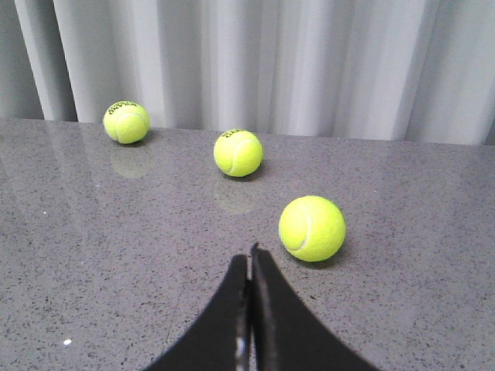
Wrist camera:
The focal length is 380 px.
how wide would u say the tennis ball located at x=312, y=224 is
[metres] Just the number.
0.066
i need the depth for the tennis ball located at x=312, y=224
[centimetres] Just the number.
36.6
